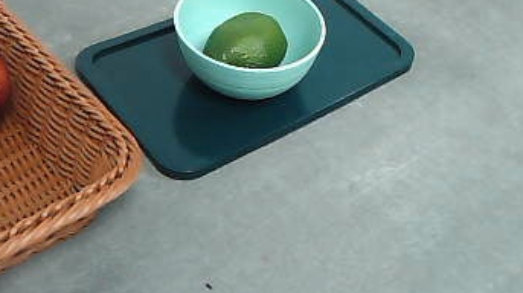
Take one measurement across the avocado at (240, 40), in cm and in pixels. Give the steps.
Physical size ≈ 6.3 cm
Endpoints: (208, 40), (285, 40)
Size in pixels = 285 - 208 = 77 px
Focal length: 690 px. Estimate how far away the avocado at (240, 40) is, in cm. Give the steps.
Distance from the camera = focal length * physical size / size in pixels = 690 * 6.3 / 77 = 56.5 cm
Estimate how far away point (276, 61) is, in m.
0.562
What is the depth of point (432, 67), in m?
0.629
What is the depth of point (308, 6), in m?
0.565
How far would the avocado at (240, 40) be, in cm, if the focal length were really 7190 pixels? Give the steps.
Distance from the camera = focal length * physical size / size in pixels = 7190 * 6.3 / 77 = 588.3 cm
